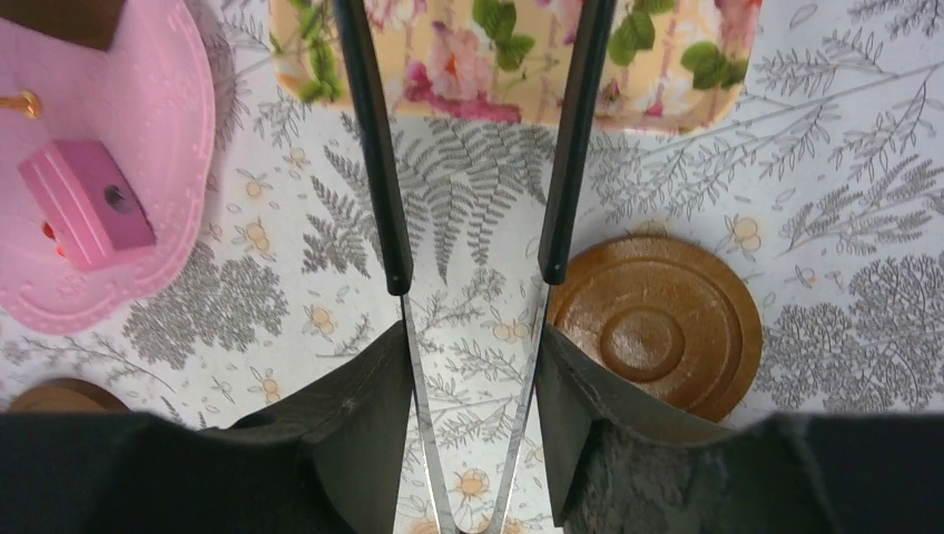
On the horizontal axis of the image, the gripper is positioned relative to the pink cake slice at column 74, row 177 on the right.
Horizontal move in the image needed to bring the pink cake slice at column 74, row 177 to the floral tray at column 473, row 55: right.
